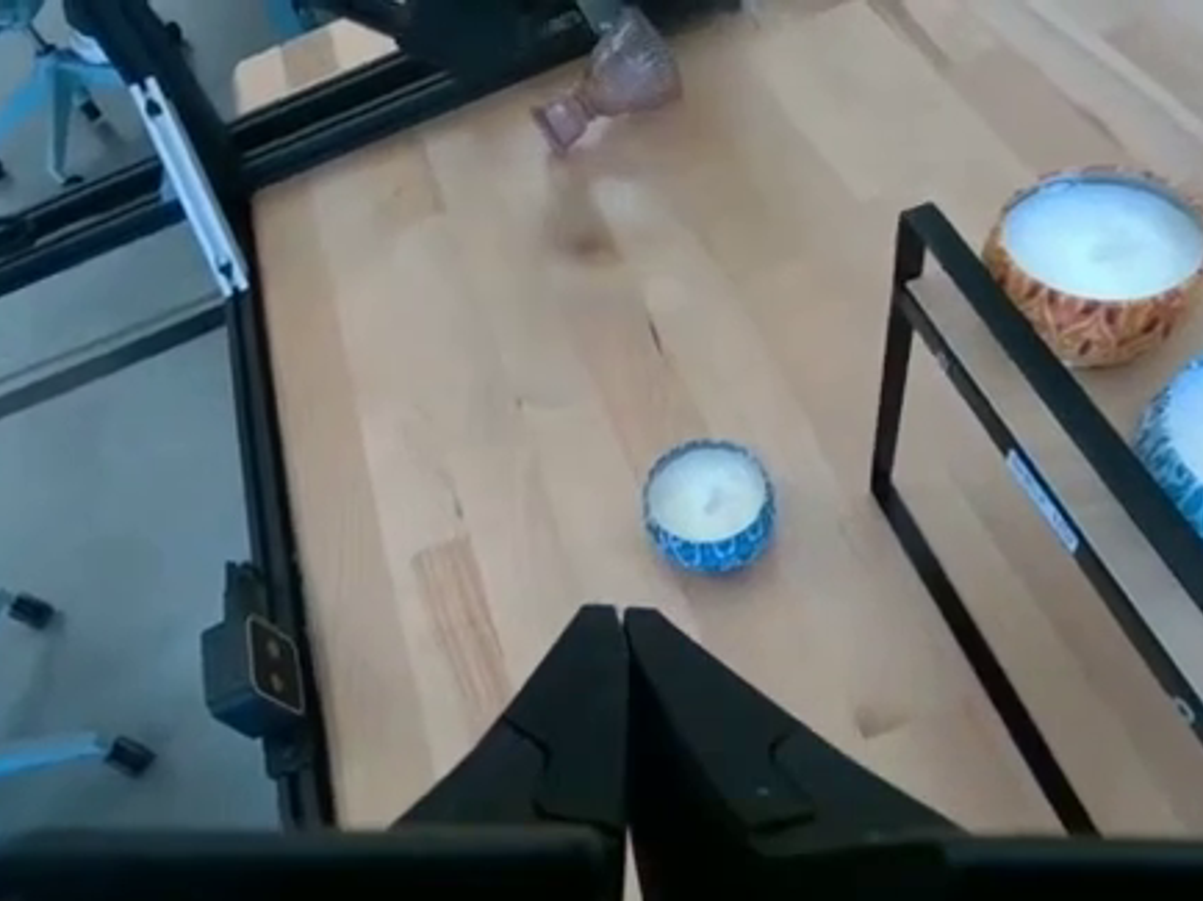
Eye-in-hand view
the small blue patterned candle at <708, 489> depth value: 43.3cm.
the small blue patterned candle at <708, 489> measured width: 6.1cm.
